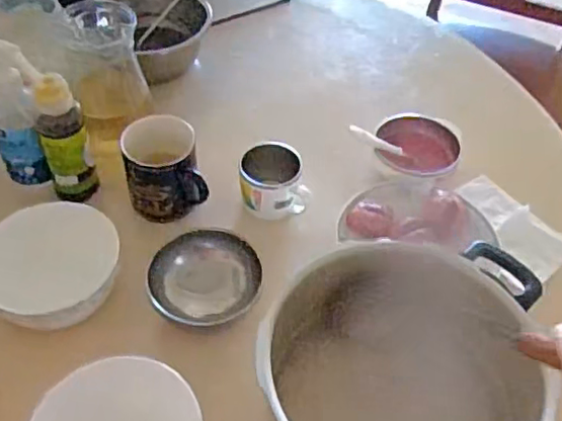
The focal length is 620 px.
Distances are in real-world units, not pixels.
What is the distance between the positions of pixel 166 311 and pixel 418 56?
65.4 centimetres

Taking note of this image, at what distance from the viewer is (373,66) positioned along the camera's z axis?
1.01m

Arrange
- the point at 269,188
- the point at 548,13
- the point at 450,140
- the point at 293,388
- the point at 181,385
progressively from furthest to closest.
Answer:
1. the point at 548,13
2. the point at 450,140
3. the point at 269,188
4. the point at 293,388
5. the point at 181,385

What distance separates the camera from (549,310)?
2.510 feet

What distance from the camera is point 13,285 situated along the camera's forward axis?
0.63m

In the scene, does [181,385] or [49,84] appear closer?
[181,385]

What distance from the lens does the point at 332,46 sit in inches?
41.54

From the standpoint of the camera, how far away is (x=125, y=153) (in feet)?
2.38

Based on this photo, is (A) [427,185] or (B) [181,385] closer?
(B) [181,385]

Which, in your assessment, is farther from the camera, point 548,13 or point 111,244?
point 548,13

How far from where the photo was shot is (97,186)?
810mm

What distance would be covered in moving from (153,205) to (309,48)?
1.466 ft

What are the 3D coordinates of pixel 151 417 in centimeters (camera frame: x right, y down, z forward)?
(-11.2, 17.8, 54.6)

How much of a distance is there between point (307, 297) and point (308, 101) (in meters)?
0.42

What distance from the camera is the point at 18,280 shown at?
2.078 ft

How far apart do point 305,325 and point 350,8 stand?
70.9cm

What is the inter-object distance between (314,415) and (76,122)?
429 millimetres

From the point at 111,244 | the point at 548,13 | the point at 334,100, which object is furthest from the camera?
the point at 548,13

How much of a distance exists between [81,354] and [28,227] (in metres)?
0.15

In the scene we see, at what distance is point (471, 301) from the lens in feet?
1.87

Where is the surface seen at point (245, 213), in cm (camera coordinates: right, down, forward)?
(-4.6, 0.3, 80.9)

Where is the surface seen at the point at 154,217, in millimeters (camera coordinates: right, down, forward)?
(-159, 8, 783)

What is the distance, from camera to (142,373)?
0.56 m
